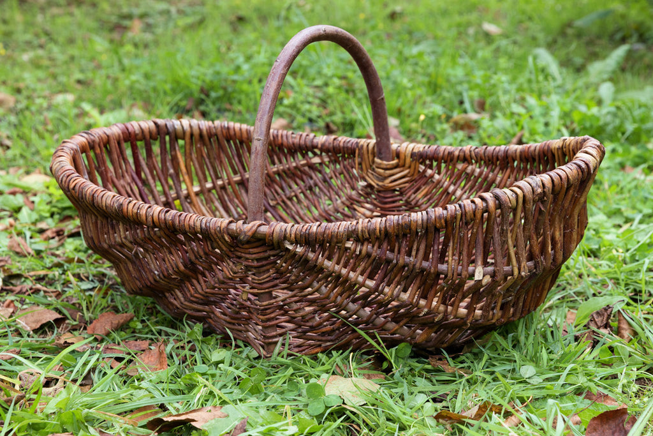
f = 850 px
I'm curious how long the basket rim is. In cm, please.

44.5 cm

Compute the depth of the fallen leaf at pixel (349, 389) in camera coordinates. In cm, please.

73.2 cm

